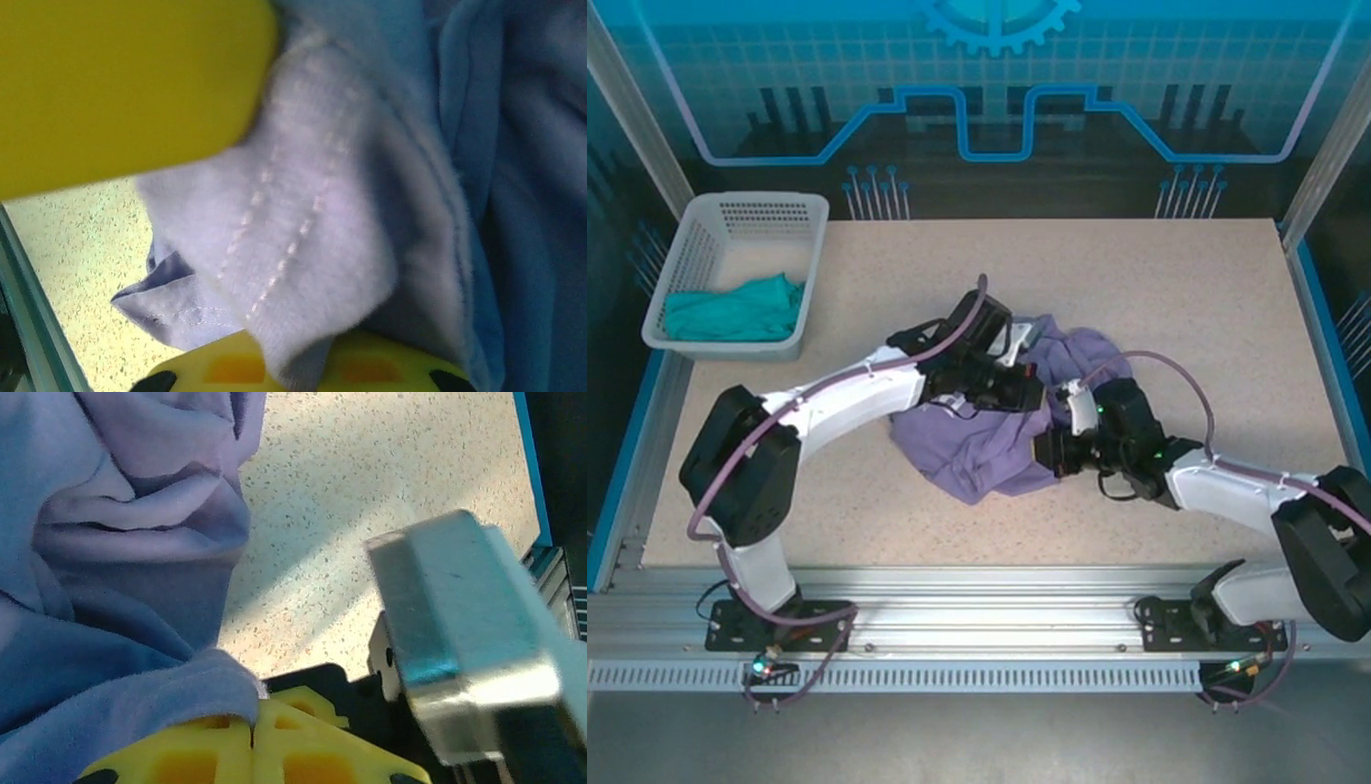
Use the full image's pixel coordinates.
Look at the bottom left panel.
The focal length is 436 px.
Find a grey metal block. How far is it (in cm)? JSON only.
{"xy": [453, 621], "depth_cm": 7.5}
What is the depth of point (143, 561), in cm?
18.2
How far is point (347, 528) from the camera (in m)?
0.300
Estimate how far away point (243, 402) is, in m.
0.207
